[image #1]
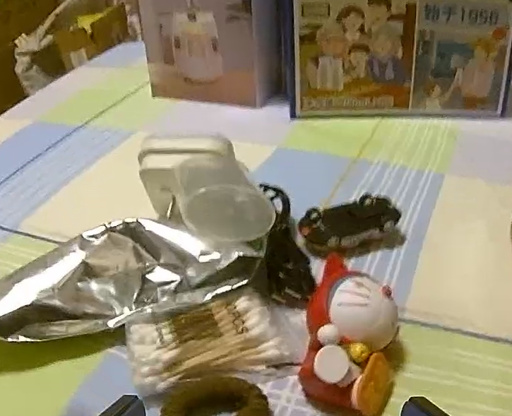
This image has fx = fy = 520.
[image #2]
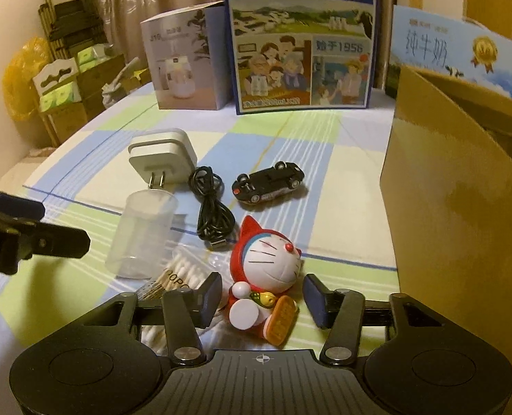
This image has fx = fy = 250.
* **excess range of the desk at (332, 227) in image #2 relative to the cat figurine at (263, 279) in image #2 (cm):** 6.9
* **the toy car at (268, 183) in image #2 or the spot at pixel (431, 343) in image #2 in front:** spot at pixel (431, 343) in image #2
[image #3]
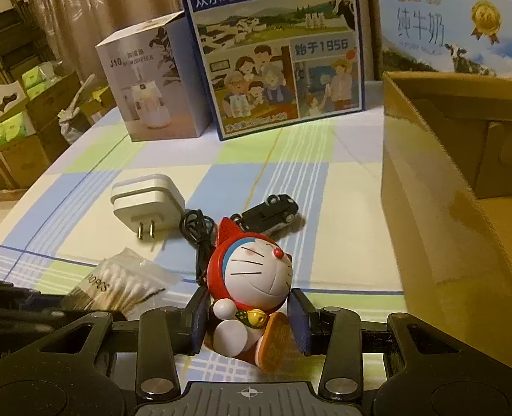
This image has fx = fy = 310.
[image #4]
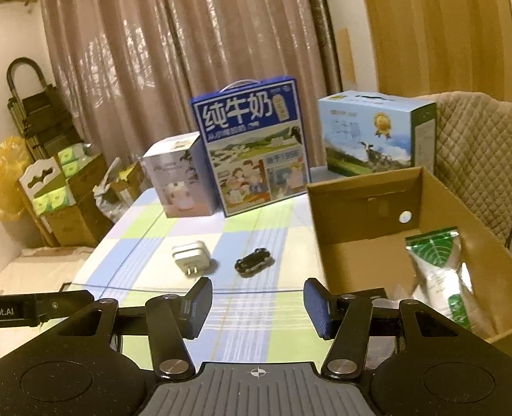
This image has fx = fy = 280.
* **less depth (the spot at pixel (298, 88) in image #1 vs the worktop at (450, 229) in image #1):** worktop at (450, 229) in image #1
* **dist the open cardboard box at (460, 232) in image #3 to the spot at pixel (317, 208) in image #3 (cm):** 19.6
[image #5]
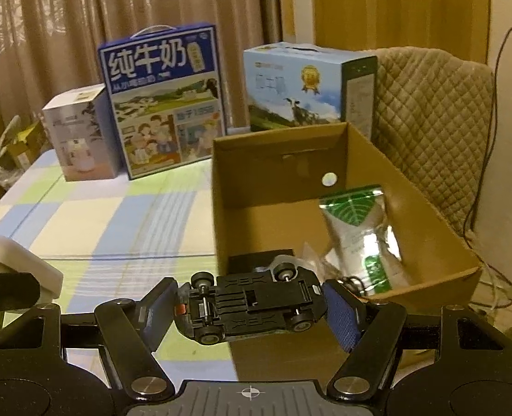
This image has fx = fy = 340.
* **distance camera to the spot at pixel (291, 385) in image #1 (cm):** 24.7
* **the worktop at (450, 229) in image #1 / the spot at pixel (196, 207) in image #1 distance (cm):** 17.7
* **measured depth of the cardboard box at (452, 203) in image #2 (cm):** 9.6
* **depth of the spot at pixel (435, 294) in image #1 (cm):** 29.5
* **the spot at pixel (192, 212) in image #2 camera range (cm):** 23.6
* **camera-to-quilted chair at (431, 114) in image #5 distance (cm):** 76.6
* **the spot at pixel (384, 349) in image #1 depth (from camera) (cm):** 26.3
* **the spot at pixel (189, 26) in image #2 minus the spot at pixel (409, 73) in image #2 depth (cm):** 16.1
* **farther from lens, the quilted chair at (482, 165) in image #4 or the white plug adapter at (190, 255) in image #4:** quilted chair
